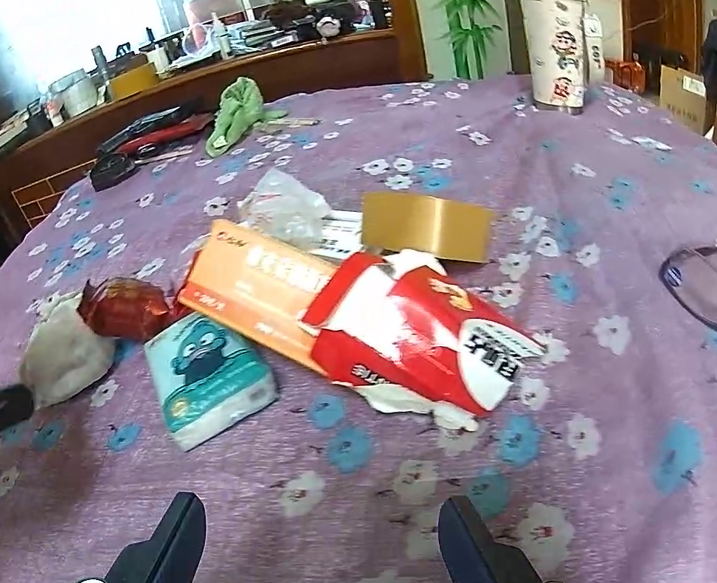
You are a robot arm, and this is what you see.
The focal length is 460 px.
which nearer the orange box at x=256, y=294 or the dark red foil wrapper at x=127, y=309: The orange box.
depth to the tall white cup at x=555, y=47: 0.47m.
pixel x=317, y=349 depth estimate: 0.19m.
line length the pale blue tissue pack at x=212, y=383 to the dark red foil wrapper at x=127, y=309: 0.09m.
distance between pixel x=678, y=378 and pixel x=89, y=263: 0.46m.
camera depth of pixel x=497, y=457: 0.17m.
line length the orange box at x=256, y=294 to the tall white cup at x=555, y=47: 0.50m.
